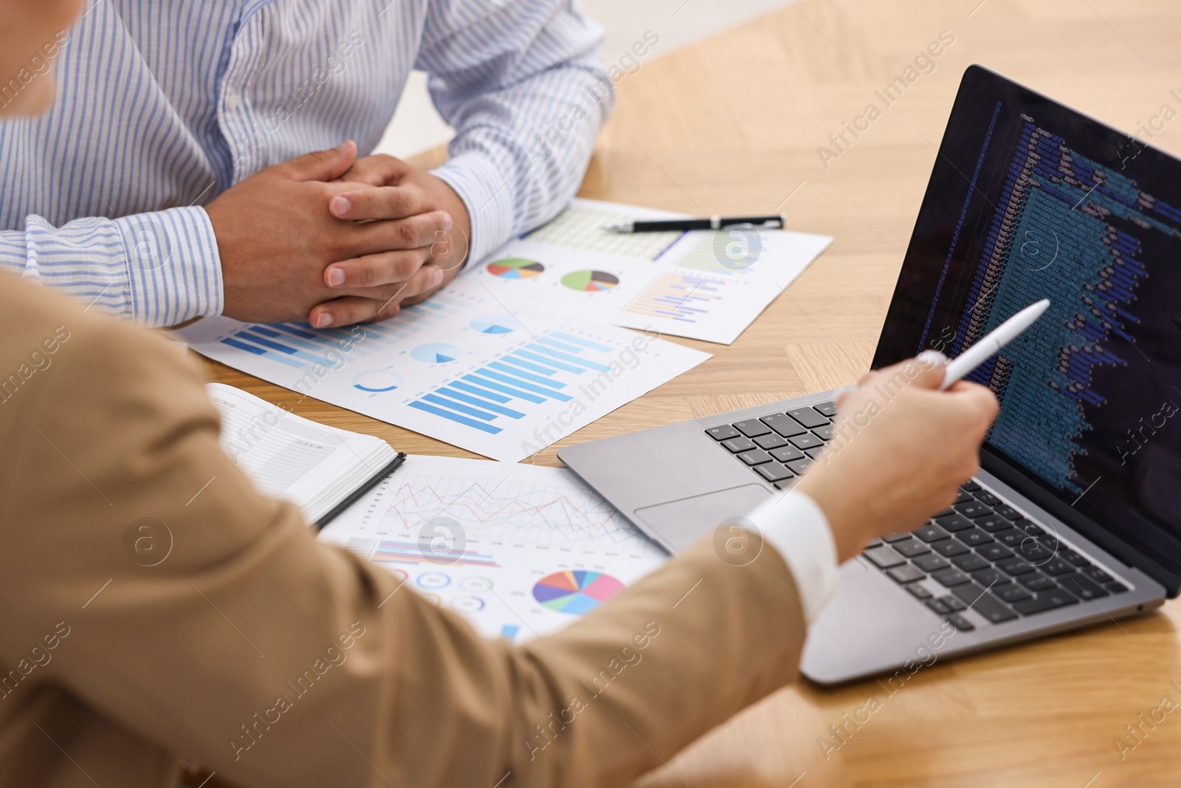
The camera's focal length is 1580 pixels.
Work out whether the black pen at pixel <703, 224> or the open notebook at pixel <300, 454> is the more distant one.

the black pen

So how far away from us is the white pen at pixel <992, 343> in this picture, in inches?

approximately 32.0 in

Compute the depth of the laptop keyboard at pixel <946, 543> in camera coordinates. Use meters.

approximately 0.831 m

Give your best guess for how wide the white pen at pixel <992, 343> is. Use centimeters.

approximately 0.9 cm

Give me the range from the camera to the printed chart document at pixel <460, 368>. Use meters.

approximately 1.029 m

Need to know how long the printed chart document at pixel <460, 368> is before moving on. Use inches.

approximately 13.5 in

